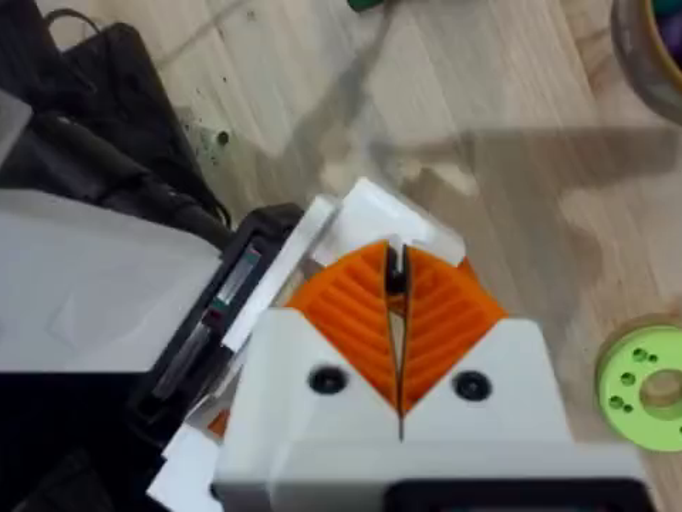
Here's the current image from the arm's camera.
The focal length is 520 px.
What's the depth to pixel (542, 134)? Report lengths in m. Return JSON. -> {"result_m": 0.344}
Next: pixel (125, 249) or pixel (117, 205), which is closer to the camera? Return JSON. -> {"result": "pixel (125, 249)"}
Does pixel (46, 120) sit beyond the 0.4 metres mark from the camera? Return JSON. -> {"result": false}
